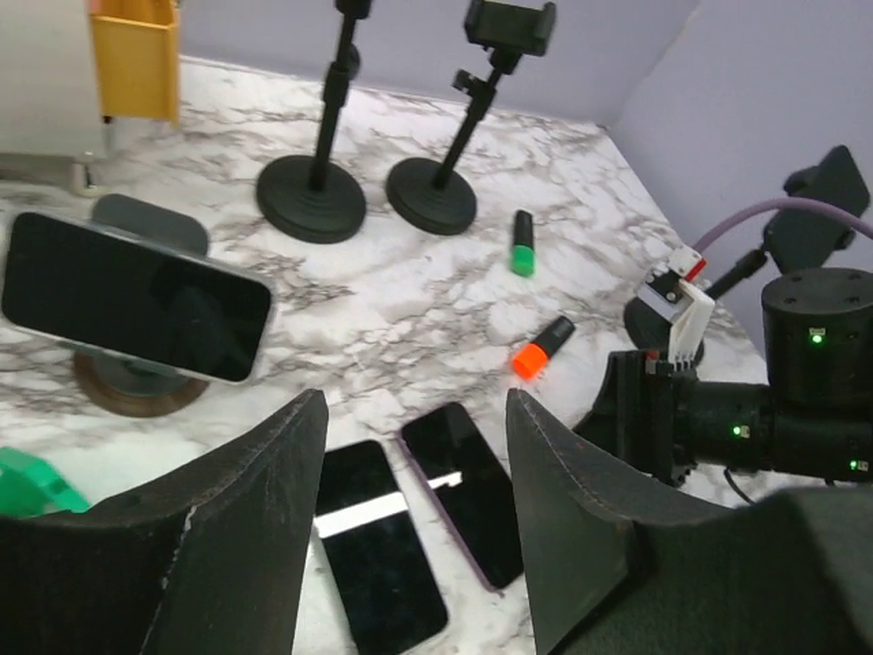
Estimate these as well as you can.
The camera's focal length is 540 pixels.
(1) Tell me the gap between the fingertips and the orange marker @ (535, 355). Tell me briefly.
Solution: Right now, the orange marker @ (535, 355) is 15.6 inches from the gripper tips.
